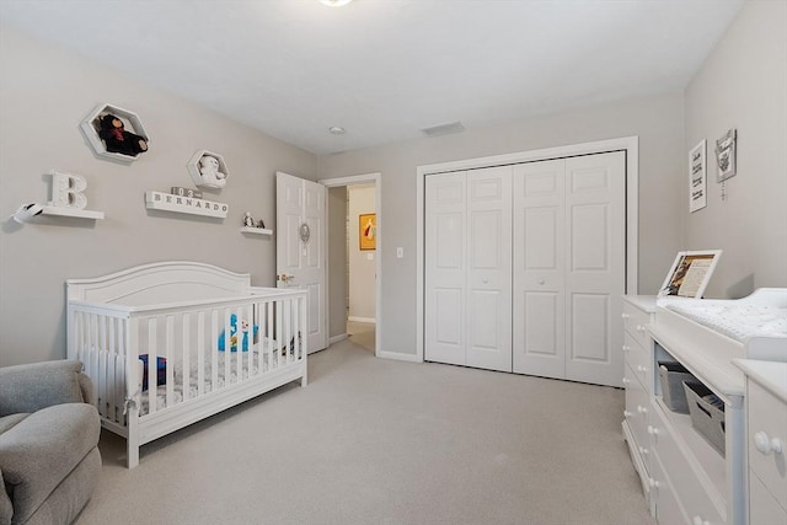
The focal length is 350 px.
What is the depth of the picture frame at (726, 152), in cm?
186.5
